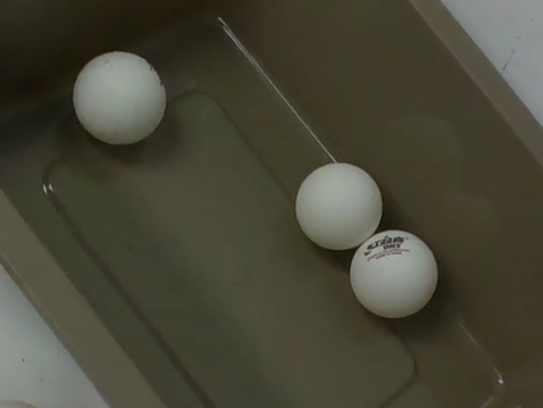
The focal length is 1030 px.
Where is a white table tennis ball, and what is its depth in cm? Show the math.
Location: (119, 99)
Opposite edges: (86, 65), (152, 131)
Apparent size = sqrt((152 - 86)^2 + (131 - 65)^2) = 93 px
Real size ≈ 4.0 cm
Distance from the camera = focal length * real size / apparent size = 1030 * 4.0 / 93 = 44.3 cm
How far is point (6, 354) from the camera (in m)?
0.416
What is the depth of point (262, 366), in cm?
45.5
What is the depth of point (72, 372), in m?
0.424
